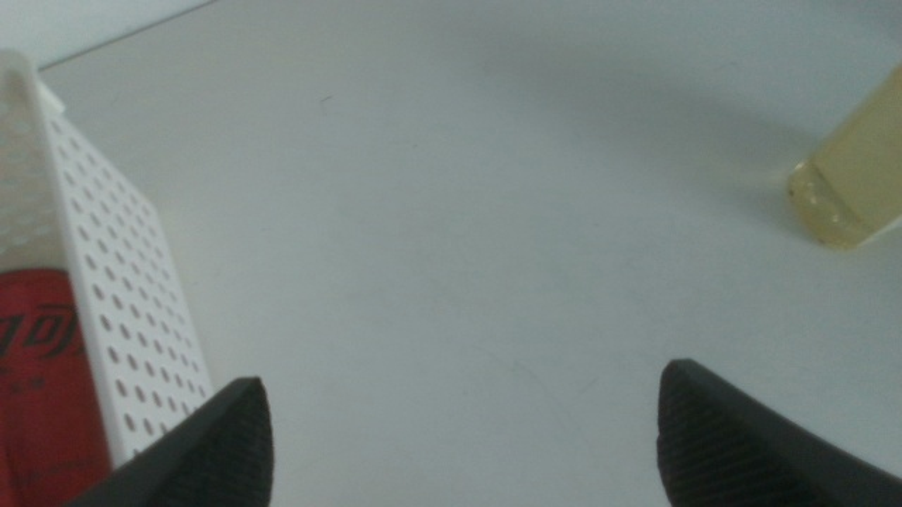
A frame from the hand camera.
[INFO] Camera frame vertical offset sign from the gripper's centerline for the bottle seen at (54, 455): down
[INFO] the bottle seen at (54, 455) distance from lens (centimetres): 31
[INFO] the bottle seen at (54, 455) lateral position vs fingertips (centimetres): 20 to the left
